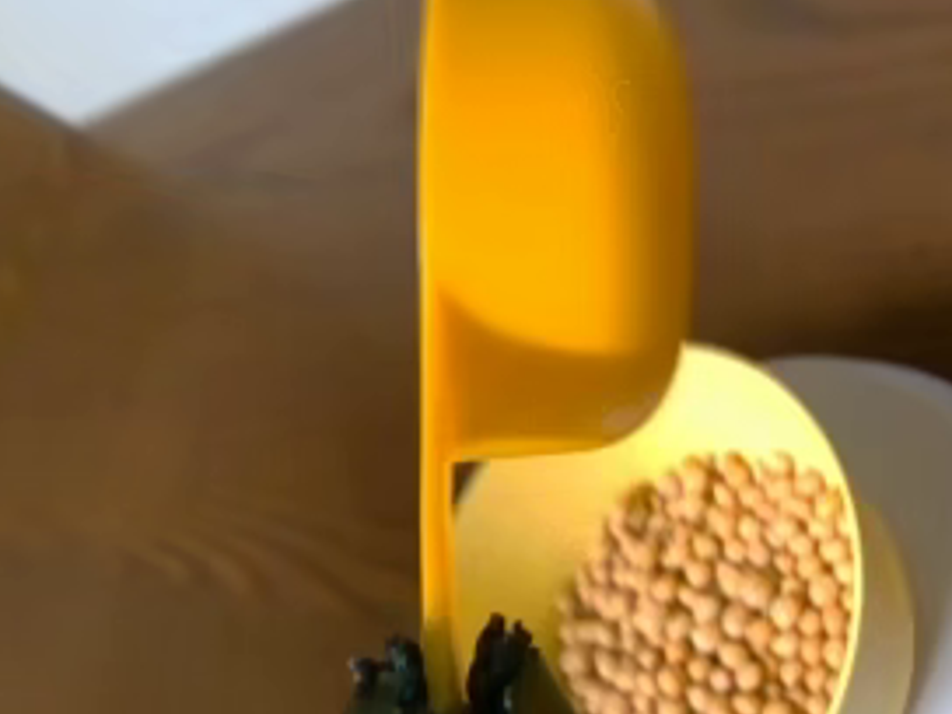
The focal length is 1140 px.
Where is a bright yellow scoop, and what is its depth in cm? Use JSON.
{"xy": [554, 117], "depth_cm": 11.4}
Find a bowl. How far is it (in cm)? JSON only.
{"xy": [540, 502], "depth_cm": 30.1}
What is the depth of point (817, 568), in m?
0.258
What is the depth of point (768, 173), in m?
0.379
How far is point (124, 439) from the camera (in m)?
0.661
